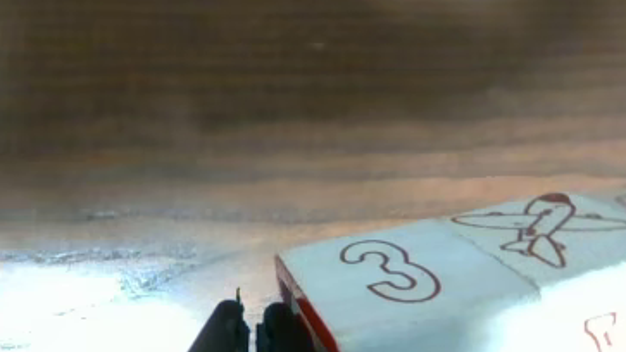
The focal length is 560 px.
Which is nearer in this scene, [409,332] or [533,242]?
[409,332]

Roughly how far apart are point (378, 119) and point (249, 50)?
0.144ft

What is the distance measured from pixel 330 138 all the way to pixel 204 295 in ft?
0.186

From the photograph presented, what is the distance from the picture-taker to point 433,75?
0.172 m

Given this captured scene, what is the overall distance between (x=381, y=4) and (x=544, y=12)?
0.189ft

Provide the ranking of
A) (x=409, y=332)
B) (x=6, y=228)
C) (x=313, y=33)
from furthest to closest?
(x=313, y=33)
(x=6, y=228)
(x=409, y=332)

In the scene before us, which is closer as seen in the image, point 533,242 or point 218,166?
point 533,242

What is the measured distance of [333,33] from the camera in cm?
15.9

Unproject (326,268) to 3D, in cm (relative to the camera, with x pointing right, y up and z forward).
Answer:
(0.2, -1.5, 9.4)

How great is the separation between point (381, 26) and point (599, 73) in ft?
0.269

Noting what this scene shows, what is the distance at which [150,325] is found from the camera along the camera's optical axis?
15.2cm

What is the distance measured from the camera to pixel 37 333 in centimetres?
14.2

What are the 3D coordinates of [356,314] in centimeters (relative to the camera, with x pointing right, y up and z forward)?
(0.6, -2.0, 8.2)

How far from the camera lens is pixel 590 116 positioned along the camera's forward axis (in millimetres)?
196

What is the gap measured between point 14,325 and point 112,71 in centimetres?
7.0

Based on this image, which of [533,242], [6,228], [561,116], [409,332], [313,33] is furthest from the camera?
[561,116]

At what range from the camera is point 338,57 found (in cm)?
16.1

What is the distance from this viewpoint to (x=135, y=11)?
138mm

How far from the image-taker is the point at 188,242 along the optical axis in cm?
15.3

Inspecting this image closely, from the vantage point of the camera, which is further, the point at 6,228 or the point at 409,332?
the point at 6,228

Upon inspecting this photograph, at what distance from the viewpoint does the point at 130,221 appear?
14.6 cm

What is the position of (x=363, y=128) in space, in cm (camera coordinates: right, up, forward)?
(1.4, 1.4, 16.6)

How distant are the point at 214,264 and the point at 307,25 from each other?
0.236ft
